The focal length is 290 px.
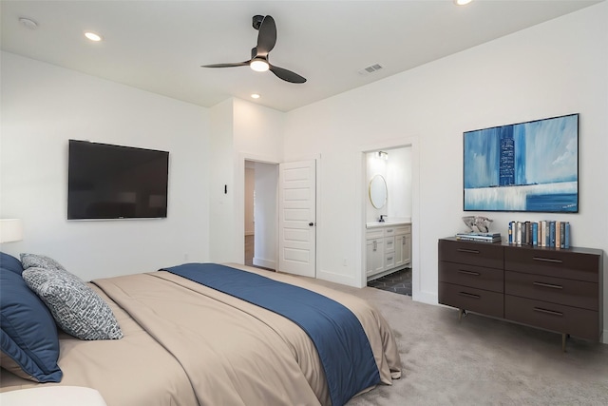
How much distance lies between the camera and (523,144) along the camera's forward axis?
2900 millimetres

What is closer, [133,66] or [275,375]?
[275,375]

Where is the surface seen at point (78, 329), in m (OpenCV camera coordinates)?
(-1.03, 0.58, 1.32)

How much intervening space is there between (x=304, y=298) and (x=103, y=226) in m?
3.51

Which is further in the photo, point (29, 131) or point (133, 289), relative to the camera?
point (29, 131)

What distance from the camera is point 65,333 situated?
139 cm

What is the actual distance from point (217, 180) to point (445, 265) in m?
3.66

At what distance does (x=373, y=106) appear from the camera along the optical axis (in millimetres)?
4180

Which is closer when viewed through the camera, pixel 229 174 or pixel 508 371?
pixel 508 371

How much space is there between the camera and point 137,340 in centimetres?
132

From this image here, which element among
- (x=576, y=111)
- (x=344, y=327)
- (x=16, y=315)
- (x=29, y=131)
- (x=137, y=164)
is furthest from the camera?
(x=137, y=164)

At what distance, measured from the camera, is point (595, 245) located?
2539 millimetres

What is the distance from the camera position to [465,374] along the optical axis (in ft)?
6.83

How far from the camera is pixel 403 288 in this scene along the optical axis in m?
4.26

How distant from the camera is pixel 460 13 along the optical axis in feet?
8.84

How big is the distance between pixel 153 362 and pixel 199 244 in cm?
403

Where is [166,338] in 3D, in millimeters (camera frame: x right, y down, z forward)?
(-615, 608, 1300)

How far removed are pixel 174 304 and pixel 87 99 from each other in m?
3.59

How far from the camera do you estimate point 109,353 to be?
3.96 ft

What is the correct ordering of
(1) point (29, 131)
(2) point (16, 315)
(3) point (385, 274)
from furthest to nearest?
1. (3) point (385, 274)
2. (1) point (29, 131)
3. (2) point (16, 315)

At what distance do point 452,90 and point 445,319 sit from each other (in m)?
2.59

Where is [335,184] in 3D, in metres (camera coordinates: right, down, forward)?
(0.51, -0.29, 4.65)

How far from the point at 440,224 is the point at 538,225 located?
98cm
